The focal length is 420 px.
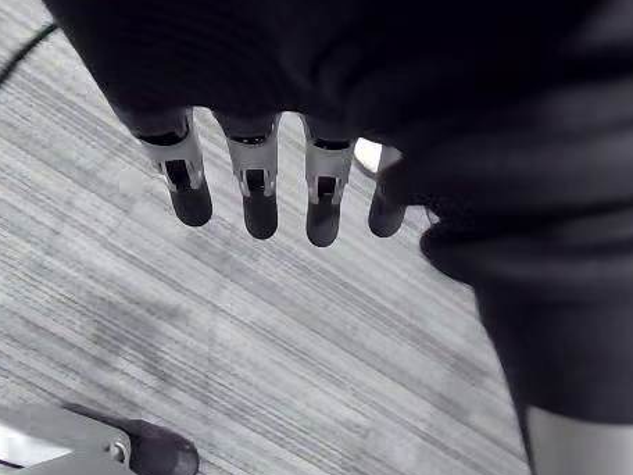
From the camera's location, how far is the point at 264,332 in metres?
0.605

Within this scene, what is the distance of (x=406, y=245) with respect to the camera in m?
0.720

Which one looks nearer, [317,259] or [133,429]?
[133,429]

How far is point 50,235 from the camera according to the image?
54.5 cm

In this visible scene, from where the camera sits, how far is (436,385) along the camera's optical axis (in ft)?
2.208

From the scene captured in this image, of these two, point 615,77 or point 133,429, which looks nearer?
point 615,77

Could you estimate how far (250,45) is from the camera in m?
0.072

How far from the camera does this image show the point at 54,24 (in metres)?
0.616

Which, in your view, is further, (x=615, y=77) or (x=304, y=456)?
(x=304, y=456)

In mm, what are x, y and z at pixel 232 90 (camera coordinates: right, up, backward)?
(-16, 28, -84)

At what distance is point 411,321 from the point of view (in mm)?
687

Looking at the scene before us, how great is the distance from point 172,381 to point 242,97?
54.4 cm

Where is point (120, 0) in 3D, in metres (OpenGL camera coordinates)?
(-0.030, 0.036, -0.067)

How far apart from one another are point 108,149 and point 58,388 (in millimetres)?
325

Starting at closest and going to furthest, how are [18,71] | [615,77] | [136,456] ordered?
[615,77] < [136,456] < [18,71]

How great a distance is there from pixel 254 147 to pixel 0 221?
54.9 centimetres

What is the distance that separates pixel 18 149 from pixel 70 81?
0.395 ft

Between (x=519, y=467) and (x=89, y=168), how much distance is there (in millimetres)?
818

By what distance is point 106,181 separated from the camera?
58.5 cm

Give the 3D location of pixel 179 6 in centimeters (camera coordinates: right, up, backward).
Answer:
(-2.1, 3.5, -6.6)

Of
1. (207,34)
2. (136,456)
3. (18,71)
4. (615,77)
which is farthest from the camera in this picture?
(18,71)

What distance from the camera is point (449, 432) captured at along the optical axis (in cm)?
66.1

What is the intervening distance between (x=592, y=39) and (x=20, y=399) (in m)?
0.626
